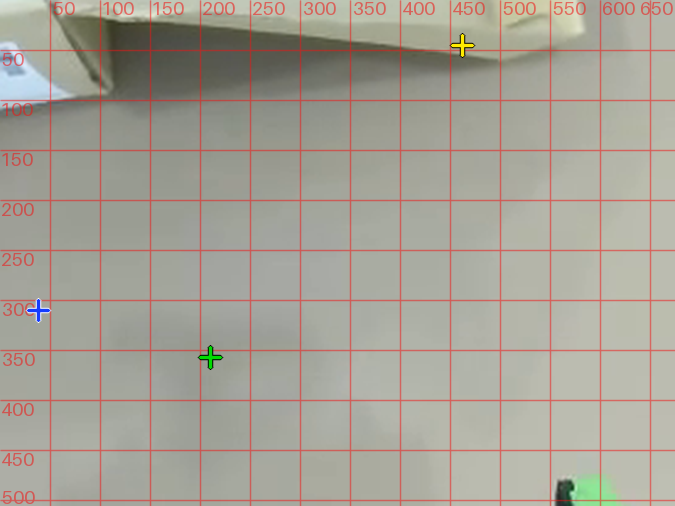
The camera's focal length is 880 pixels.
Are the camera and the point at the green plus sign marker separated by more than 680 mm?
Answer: no
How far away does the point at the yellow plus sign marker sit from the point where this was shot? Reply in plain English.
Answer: 372 mm or so.
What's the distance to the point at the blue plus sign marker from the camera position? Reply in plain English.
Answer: It's roughly 374 mm from the lens.
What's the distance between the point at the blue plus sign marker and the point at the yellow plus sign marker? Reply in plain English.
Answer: My estimate is 218 mm.
